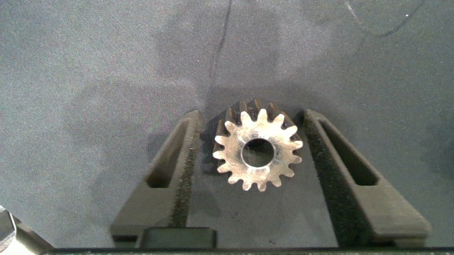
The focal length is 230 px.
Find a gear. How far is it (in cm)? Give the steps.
Pixel: (257, 139)
Opposite edges: (216, 141), (298, 148)
Size in pixels = √((298 - 216)² + (148 - 141)²) = 82 px
Real size ≈ 3.7 cm
Depth = focal length · real size / size in pixels = 230 · 3.7 / 82 = 10.4 cm
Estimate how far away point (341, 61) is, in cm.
11.5
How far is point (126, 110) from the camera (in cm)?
12.4
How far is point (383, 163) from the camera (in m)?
0.134
